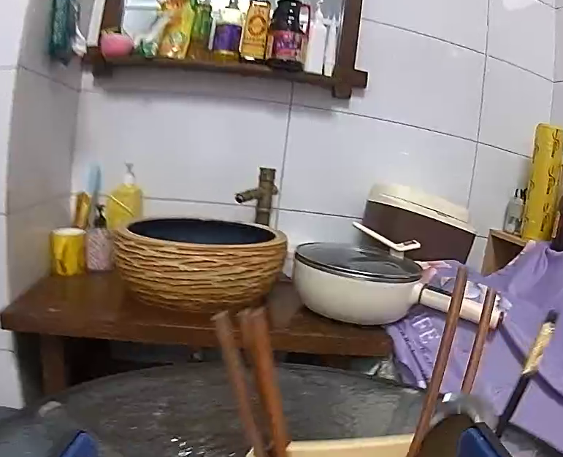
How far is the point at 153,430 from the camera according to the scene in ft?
1.552

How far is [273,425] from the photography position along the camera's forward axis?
0.729 ft

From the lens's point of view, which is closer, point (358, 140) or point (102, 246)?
point (102, 246)

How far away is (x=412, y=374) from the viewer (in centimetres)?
82.1

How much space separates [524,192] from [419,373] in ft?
2.663

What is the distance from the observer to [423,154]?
4.279 ft

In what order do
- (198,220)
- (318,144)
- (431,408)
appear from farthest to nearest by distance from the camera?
(318,144) → (198,220) → (431,408)

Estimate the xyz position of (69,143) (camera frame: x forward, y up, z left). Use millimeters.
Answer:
(1121, 251, 576)

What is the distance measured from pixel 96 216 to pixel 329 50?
76.4cm

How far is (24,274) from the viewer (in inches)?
34.76

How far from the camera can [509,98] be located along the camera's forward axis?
1310 millimetres

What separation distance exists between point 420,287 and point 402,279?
51 millimetres

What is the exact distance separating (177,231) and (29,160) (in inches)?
16.52

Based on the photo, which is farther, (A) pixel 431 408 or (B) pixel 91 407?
(B) pixel 91 407

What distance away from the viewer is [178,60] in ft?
3.543

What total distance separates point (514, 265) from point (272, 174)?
706 mm

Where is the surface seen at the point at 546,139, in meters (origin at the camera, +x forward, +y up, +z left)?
(1.156, 0.294, -0.782)

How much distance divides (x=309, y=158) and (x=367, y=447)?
1067mm

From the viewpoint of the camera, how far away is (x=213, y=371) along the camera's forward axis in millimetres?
643

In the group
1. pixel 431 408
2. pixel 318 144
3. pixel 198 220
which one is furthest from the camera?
pixel 318 144

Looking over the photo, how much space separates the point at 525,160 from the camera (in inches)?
53.16

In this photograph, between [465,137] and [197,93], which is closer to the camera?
[197,93]

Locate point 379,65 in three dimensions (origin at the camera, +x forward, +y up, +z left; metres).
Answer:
(1.246, 0.490, -0.284)
